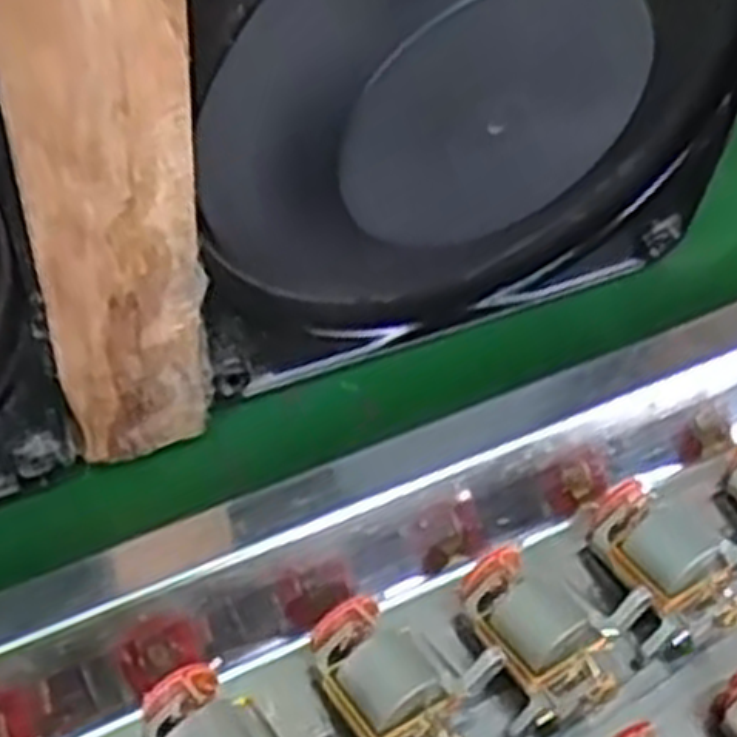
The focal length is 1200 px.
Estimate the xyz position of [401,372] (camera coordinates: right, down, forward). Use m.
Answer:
(0.007, 0.001, 0.260)

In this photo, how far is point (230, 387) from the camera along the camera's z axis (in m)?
0.244

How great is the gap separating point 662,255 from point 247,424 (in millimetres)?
106

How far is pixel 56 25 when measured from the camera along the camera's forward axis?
152mm

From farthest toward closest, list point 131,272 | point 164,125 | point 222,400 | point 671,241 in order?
point 671,241 > point 222,400 > point 131,272 > point 164,125

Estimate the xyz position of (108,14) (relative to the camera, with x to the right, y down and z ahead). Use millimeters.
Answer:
(-33, -45, 154)

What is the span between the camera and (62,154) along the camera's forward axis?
170mm

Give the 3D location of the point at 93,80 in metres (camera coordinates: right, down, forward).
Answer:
(-0.036, -0.038, 0.161)

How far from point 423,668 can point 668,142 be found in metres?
0.126

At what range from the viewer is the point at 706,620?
215 millimetres

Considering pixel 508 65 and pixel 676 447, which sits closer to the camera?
pixel 508 65

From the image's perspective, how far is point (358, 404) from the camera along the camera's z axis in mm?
255

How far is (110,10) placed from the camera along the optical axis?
154mm

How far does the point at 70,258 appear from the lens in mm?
186

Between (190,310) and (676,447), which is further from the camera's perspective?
(676,447)

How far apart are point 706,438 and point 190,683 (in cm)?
12.3

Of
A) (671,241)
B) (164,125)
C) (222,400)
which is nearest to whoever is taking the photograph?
(164,125)

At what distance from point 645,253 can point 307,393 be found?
0.289 feet

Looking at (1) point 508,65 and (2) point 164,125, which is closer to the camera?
(2) point 164,125

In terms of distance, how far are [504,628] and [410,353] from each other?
0.071m

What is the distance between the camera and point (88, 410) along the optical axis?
220mm

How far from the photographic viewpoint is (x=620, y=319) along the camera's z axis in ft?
0.911

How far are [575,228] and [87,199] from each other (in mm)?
128
